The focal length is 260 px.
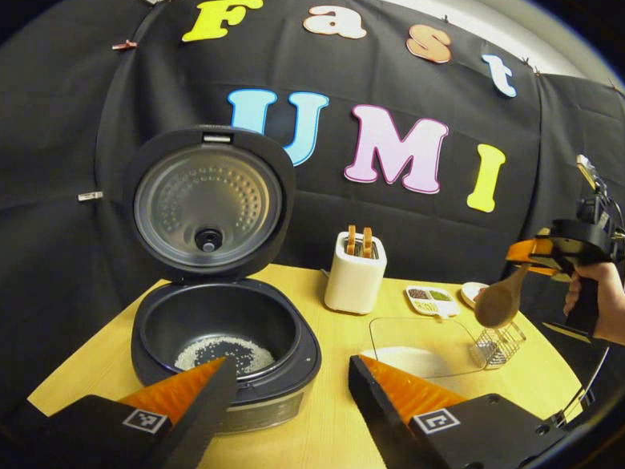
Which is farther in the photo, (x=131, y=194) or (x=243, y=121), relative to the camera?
(x=243, y=121)

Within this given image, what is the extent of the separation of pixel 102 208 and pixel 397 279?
1.079 m

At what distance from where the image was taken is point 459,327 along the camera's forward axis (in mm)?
557

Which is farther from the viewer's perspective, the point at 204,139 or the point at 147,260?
the point at 147,260

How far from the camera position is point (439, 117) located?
0.725 m

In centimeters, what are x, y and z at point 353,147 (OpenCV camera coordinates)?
(13.4, -31.4, 76.3)

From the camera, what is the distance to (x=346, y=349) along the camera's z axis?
0.470 meters

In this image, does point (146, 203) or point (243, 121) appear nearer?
point (146, 203)

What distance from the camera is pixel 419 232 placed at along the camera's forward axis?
32.91 inches

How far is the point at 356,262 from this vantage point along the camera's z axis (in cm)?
55.6

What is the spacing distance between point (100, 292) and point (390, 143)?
3.914 ft

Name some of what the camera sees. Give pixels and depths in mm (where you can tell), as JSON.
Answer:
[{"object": "rice cooker", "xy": [223, 333], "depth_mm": 383}, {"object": "wire chopstick holder", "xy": [497, 345]}]

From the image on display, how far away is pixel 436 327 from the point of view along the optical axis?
56.0cm

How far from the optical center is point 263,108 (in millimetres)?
722

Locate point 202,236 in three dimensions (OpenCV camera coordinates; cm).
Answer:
(-15.7, 0.3, 34.3)

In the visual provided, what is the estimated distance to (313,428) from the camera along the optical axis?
0.271 metres

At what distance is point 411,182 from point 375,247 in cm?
31.2

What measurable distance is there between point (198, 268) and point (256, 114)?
62.0cm
